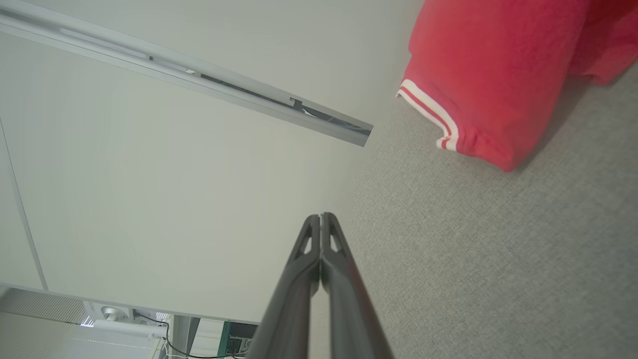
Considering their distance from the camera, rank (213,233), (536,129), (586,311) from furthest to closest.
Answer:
(213,233)
(536,129)
(586,311)

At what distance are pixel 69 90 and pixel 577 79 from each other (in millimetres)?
987

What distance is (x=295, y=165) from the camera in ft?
2.59

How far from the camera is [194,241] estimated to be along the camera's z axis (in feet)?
3.03

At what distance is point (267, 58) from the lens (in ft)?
2.07

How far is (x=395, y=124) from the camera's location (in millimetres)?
343

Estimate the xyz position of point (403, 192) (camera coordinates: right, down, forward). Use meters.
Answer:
(0.095, -0.008, 0.274)

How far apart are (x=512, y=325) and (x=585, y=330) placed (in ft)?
0.12

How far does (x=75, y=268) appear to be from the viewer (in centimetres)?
95.3

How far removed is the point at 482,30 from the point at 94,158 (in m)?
0.98

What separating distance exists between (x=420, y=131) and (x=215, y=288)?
106.3 cm

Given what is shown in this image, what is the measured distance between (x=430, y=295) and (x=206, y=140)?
2.411ft

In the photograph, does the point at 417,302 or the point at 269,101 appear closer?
the point at 417,302

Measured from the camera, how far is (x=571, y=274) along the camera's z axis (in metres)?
0.12

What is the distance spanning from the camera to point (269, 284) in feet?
3.47

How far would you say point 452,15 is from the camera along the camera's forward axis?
172 millimetres

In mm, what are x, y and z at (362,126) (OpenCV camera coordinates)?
(131, -222, 741)

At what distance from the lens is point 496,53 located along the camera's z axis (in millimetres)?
146

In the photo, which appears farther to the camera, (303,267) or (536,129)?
(536,129)

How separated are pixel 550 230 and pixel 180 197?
0.92 meters

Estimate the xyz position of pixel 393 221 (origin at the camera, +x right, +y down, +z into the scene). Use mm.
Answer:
(84, 25, 276)

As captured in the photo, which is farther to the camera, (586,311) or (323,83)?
(323,83)

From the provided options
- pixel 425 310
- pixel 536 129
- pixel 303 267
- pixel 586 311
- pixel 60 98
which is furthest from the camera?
pixel 60 98
